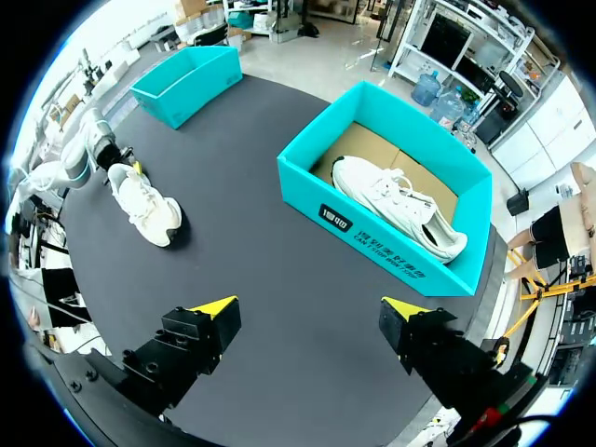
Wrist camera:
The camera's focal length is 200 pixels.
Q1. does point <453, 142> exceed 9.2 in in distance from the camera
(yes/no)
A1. Yes.

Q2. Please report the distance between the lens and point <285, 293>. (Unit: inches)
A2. Approximately 13.3 in.

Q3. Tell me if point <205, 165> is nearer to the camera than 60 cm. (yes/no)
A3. Yes.

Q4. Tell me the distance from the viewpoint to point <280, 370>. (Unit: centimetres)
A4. Approximately 29.6 cm.

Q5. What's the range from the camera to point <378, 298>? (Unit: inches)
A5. Approximately 13.6 in.

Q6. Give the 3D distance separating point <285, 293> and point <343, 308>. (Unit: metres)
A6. Approximately 0.110 m.

